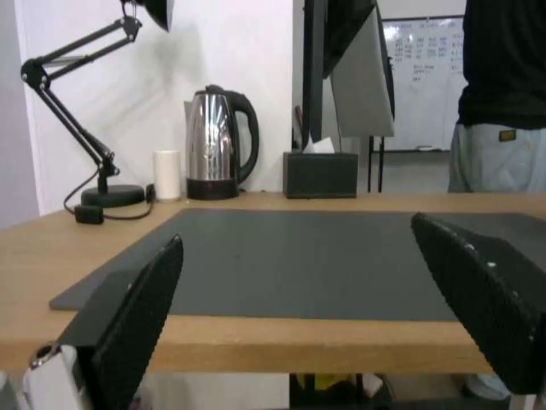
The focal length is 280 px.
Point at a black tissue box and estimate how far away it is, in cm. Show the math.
Position in the image: (313, 175)
Edge pixels: (283, 175), (357, 175)
Apparent span = 357 - 283 = 74 px
Physical span ≈ 20.7 cm
Depth = focal length · physical span / apparent span = 280 · 20.7 / 74 = 78.3 cm
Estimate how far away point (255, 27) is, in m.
0.82
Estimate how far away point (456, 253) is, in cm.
9.3
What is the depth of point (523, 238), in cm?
46.8
